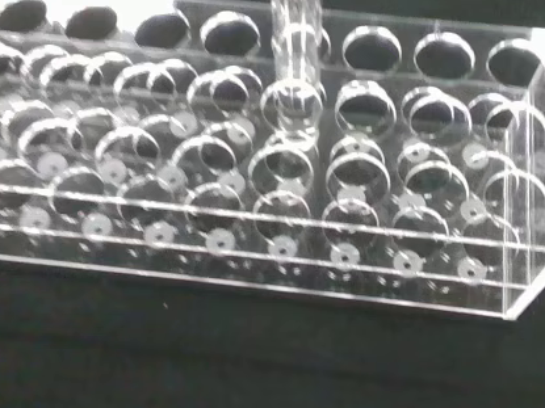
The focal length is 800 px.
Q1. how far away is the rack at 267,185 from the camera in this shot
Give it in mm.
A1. 309 mm

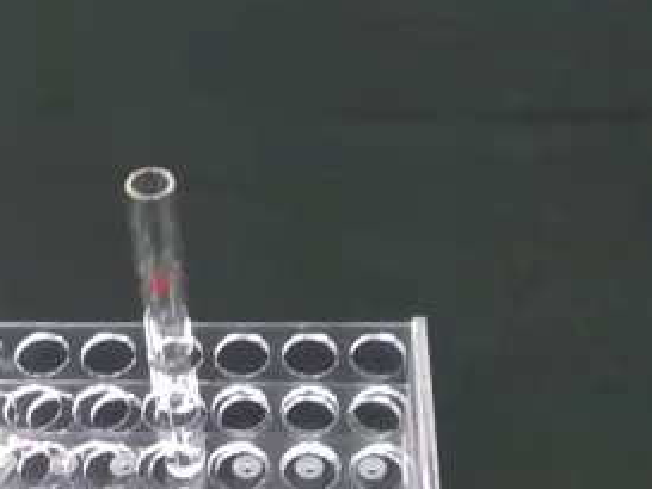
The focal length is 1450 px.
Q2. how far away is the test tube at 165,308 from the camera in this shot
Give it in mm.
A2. 504 mm

